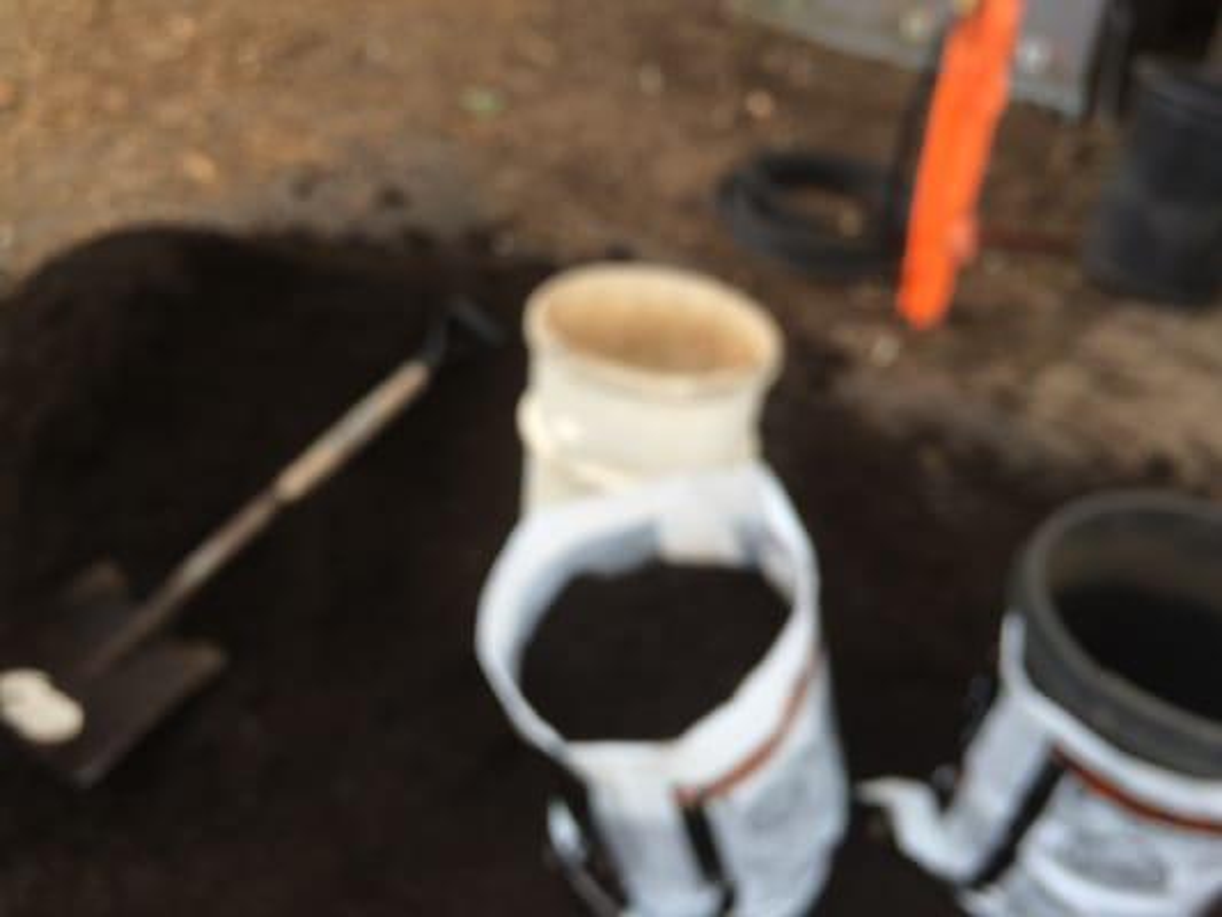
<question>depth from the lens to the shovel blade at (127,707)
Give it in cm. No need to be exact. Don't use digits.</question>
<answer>One hundred ninety-seven centimetres</answer>
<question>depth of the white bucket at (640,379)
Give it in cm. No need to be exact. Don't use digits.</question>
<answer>One hundred eighty-three centimetres</answer>
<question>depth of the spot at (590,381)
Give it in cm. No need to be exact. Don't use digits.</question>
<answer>One hundred eighty-five centimetres</answer>
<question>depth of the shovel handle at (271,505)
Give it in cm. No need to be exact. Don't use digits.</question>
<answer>Two hundred twelve centimetres</answer>
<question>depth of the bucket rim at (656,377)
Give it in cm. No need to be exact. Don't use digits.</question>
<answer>One hundred eighty-five centimetres</answer>
